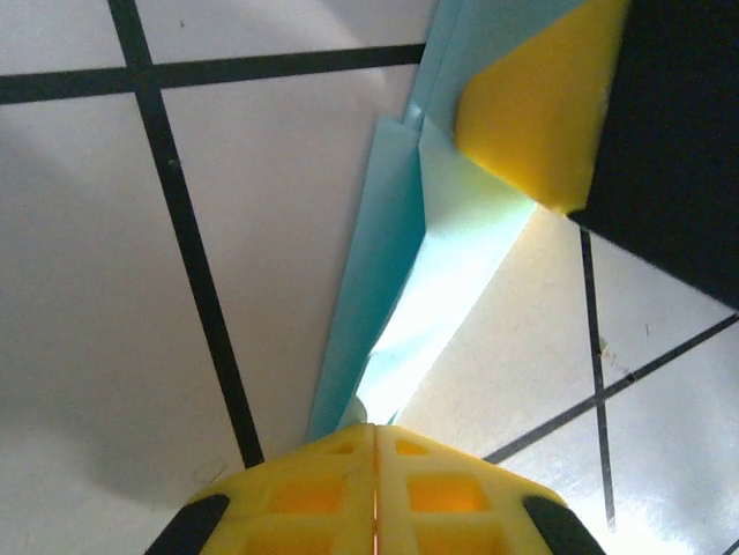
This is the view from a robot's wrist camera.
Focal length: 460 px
[request] How distant is the spot at <143, 370> from the spot at <150, 163> in centimeters?
[reply] 3.5 cm
[request] Tell me how far into the scene the spot at <150, 163> sits, measured from the camera. Use centimeters.
[reply] 7.6 cm
[request] How far back from the lens is the spot at <17, 232> in centimeters?
[reply] 6.9 cm
[request] camera to the spot at <253, 148> distance pls
Use centimeters.
[reply] 8.3 cm
[request] I want to know how far the spot at <178, 290> is from the camera. Use centimeters.
[reply] 8.0 cm
[request] Check if the spot at <143, 370> is closer to camera than the spot at <520, 397>.
[reply] yes
[request] What is the Euclidean distance between the spot at <253, 148> and the spot at <520, 397> in centimeters?
[reply] 9.1 cm
